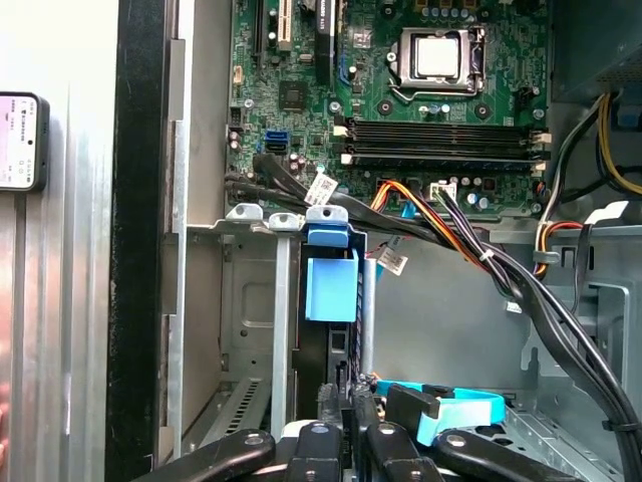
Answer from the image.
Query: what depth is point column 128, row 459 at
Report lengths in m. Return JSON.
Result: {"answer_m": 0.148}
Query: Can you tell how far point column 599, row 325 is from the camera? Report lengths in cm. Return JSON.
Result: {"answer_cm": 30.4}
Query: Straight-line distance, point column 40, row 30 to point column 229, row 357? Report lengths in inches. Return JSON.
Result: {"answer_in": 12.1}
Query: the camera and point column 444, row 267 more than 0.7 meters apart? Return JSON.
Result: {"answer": false}
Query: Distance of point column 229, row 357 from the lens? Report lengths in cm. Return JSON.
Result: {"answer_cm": 31.7}
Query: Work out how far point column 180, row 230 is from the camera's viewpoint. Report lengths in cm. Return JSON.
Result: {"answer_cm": 15.5}
